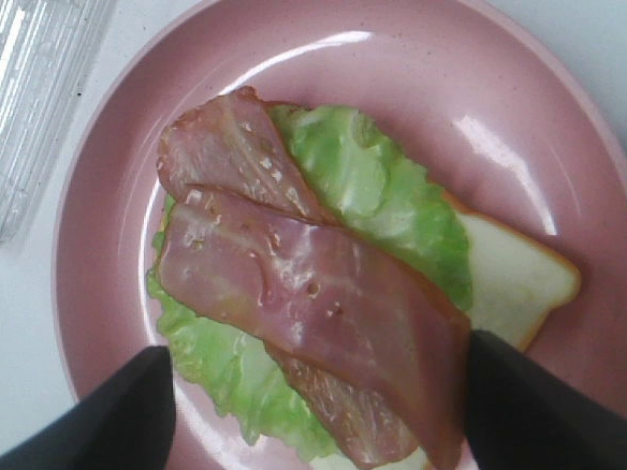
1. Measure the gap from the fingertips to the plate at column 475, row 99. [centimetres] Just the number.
11
